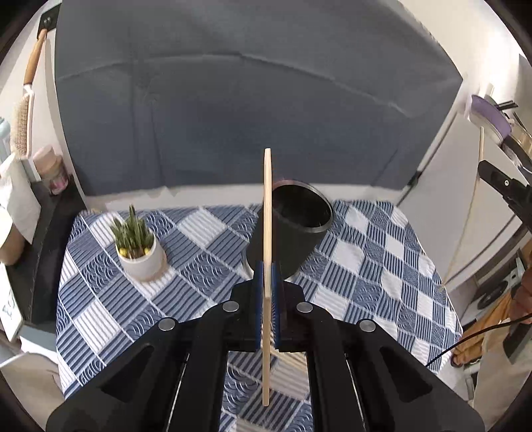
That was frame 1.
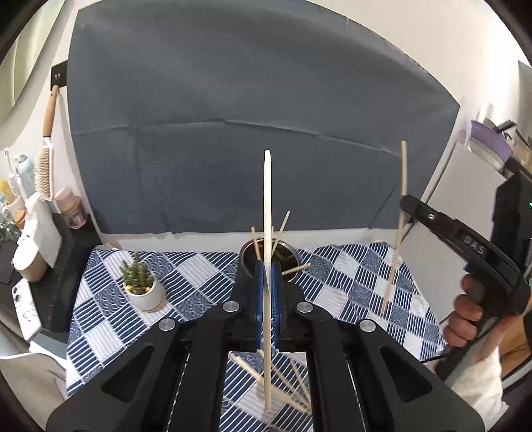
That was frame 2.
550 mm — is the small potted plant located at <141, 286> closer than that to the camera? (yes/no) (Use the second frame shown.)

yes

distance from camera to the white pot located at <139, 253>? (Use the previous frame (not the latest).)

The camera is 261 mm from the white pot located at <139, 253>.

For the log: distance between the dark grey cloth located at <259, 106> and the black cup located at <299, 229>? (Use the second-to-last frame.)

I get 267 mm.

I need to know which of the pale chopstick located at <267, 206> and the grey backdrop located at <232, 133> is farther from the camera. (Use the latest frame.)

The grey backdrop is the more distant one.

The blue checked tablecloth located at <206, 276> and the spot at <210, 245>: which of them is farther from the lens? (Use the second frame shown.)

The farther one is the spot at <210, 245>.

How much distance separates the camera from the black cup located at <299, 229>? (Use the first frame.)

Around 251 mm.

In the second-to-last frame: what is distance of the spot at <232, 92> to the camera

That's 328 mm.

